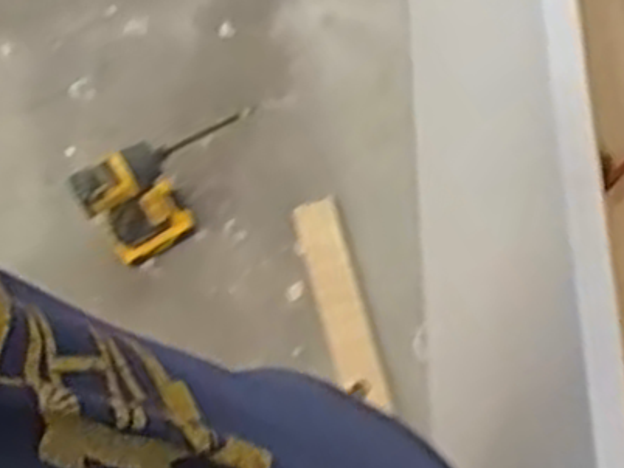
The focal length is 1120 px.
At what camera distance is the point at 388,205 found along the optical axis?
1.61m

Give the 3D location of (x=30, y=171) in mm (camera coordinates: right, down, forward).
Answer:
(-414, -93, 1642)

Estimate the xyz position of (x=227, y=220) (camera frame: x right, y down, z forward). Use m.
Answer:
(-0.125, -0.020, 1.654)

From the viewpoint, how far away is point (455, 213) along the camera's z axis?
158.3 centimetres

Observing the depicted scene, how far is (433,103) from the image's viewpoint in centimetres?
162.9

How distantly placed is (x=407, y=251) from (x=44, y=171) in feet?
1.79

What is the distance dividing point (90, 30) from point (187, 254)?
39.5 cm

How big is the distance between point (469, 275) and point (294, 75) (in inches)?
16.15

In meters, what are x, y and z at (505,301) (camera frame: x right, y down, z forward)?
(0.268, 0.093, 1.552)

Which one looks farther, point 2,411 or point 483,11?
point 483,11

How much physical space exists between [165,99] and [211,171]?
13.1 centimetres

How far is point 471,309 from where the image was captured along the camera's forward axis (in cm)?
156.0

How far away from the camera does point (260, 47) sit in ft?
5.62

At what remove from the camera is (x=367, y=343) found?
1.53m

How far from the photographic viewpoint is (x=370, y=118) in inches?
64.97

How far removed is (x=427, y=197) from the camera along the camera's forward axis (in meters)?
1.60

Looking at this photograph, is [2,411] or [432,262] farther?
[432,262]

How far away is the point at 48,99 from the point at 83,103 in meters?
0.05

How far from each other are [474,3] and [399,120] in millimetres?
209

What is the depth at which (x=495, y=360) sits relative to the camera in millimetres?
1535
